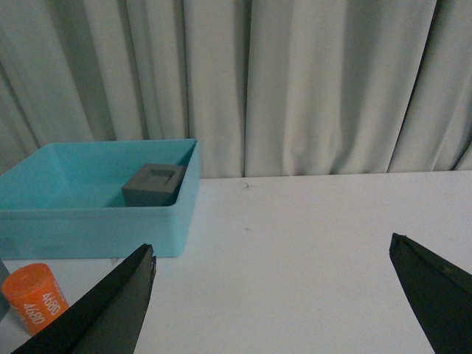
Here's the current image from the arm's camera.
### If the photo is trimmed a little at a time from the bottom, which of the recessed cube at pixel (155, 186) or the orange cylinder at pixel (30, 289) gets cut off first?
The orange cylinder

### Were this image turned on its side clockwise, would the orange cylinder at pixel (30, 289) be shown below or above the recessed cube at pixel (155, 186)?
Above

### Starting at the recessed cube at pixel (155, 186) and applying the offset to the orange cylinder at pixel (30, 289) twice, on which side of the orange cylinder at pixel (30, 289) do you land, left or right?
Left

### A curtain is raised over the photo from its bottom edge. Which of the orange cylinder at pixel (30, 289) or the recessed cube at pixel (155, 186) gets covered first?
The orange cylinder

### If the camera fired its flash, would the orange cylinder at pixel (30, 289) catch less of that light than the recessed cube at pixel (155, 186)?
No

